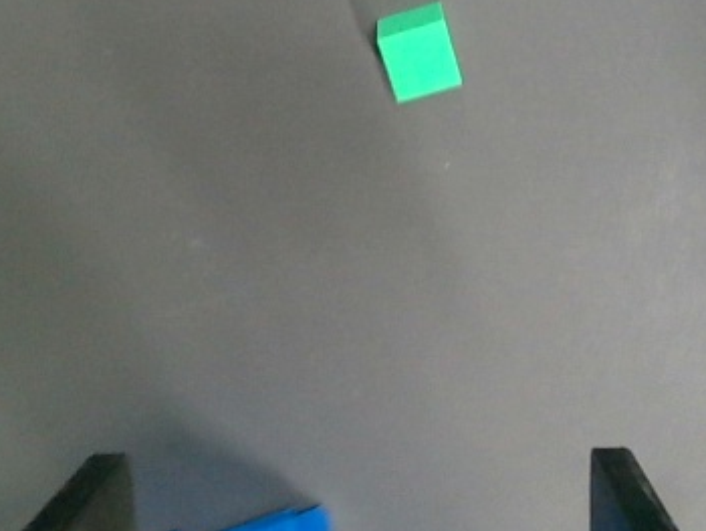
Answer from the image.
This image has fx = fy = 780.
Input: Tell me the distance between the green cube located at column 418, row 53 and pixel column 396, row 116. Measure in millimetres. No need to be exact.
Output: 60 mm.
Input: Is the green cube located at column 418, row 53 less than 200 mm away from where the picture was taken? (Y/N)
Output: N.
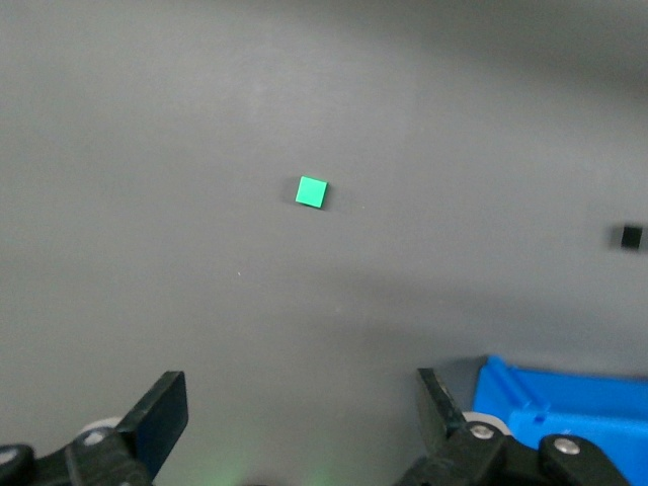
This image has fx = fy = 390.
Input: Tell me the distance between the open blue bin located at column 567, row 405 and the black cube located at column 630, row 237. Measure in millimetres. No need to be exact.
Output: 257 mm.
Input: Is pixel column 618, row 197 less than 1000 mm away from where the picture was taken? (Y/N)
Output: Y.
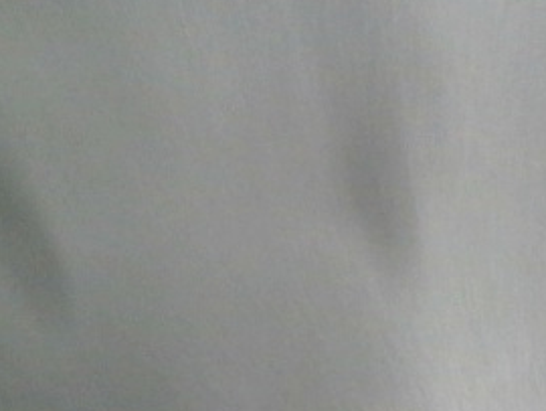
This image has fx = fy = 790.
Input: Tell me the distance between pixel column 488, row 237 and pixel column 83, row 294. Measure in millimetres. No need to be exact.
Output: 103 mm.
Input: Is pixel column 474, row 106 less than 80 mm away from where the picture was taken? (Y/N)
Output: N.
